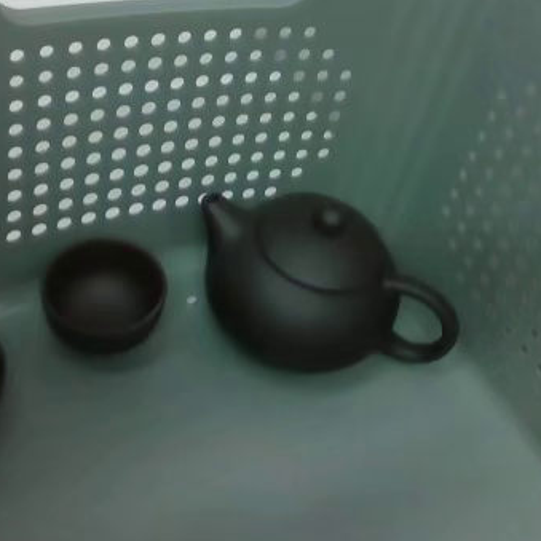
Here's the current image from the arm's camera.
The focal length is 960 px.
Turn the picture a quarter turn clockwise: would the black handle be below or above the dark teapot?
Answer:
below
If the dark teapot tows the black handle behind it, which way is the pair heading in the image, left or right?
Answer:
left
